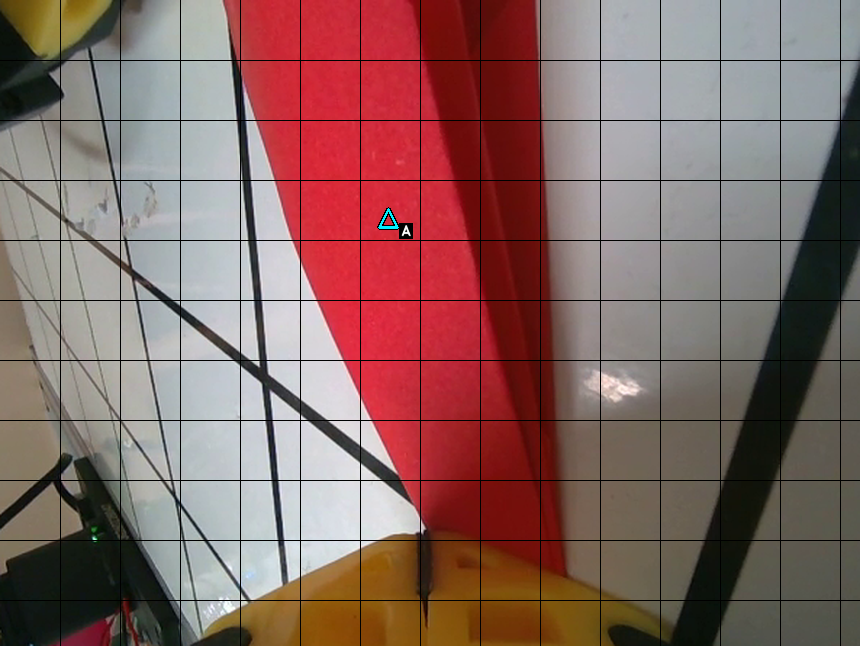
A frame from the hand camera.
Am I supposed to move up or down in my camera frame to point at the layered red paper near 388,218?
up

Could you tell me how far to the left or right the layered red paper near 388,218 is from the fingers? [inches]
left: 0.2 in

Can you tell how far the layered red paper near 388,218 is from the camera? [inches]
roughly 2.8 in

